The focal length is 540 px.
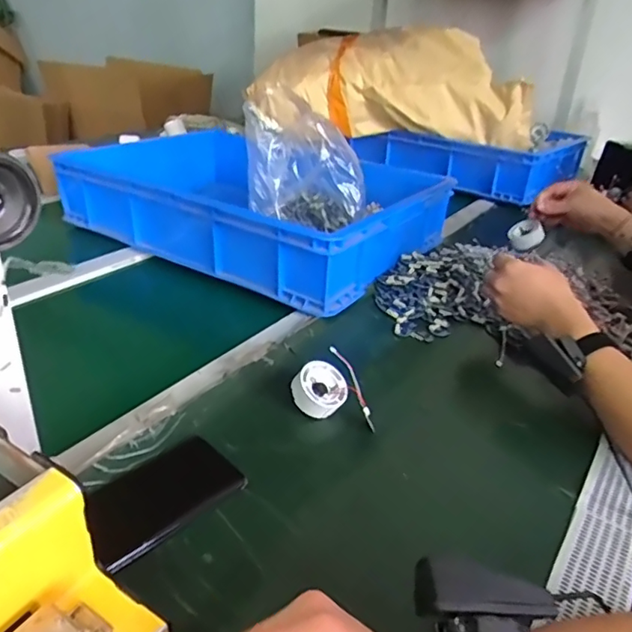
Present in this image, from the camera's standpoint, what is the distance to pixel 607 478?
488mm

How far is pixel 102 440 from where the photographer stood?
1.608ft

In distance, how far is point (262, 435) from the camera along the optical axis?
21.02 inches

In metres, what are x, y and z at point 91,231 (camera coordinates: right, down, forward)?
(-0.398, -0.150, 0.964)

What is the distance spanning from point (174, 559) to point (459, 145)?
1119 mm

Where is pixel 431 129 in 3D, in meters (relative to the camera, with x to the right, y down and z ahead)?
(0.282, -0.455, 1.322)

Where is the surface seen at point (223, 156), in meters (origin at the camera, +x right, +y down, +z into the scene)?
(-0.211, -0.365, 1.238)

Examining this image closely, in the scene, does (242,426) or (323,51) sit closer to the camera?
(242,426)

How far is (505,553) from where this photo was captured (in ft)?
1.848

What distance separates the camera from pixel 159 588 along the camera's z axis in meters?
0.383

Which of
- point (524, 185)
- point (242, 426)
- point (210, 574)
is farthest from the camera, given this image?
point (524, 185)

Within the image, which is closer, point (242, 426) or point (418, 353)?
point (242, 426)

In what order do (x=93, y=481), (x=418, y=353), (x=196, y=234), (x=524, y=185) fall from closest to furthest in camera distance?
(x=93, y=481)
(x=418, y=353)
(x=196, y=234)
(x=524, y=185)

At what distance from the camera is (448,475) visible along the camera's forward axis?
58.4 centimetres

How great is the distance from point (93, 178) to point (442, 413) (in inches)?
26.52

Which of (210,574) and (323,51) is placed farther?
(323,51)

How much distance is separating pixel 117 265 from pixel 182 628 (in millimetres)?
654

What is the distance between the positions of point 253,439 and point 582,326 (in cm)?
39.0

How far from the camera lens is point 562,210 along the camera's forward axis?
89.6 cm

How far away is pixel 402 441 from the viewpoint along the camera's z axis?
0.607m

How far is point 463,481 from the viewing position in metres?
0.575

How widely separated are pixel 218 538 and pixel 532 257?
771mm

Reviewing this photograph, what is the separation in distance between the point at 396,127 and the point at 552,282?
0.849 metres
